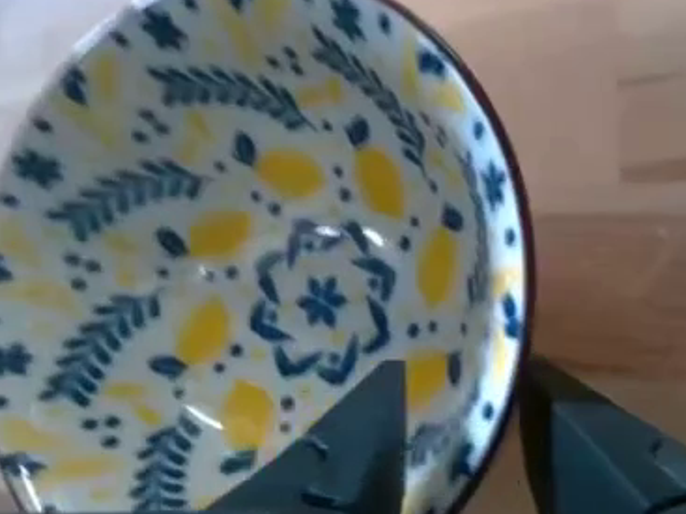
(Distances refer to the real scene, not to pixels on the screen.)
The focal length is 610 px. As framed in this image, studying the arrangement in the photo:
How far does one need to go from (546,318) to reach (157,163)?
102 millimetres

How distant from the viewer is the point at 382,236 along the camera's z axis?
0.150m

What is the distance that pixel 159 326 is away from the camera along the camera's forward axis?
0.159 metres

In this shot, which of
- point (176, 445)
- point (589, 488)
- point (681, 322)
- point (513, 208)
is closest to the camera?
point (589, 488)

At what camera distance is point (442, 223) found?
135 millimetres

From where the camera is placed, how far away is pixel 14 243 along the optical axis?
5.69 inches

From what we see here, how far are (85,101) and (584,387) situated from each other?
11.9cm

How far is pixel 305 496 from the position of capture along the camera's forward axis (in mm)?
60

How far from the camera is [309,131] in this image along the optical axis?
0.152 metres

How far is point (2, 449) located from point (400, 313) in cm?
9.0

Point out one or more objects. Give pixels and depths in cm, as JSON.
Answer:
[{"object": "bowl", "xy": [251, 240], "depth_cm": 16.5}]

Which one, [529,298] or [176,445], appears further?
[176,445]

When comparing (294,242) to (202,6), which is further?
(294,242)

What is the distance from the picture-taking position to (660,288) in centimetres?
12.9

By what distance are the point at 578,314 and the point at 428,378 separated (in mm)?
39

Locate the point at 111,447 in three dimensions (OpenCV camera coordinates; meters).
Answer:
(-0.052, 0.043, 0.141)

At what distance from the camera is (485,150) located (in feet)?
0.324

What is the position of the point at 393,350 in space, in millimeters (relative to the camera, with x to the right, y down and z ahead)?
(13, 23, 144)
